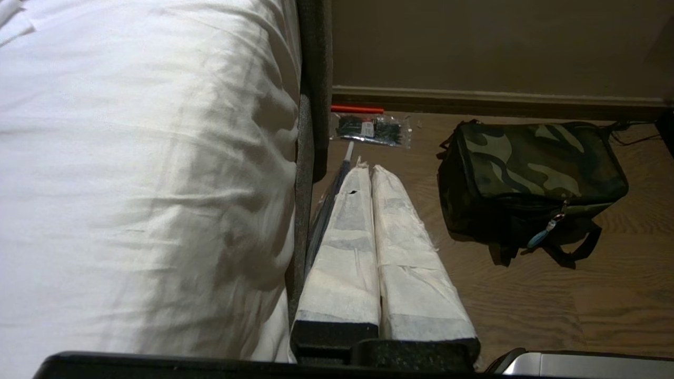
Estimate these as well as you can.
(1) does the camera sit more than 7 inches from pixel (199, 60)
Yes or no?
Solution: yes
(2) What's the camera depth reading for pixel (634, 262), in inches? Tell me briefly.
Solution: 30.1 inches, roughly.
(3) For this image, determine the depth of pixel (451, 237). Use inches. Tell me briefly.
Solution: About 31.4 inches from the camera.
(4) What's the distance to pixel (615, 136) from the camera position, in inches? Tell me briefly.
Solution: About 37.5 inches from the camera.
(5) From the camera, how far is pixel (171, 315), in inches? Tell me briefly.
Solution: Roughly 6.8 inches from the viewpoint.
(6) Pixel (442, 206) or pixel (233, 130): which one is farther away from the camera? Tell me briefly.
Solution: Pixel (442, 206), by depth.
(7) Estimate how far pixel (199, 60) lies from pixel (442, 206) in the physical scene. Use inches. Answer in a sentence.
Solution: It's about 27.5 inches.
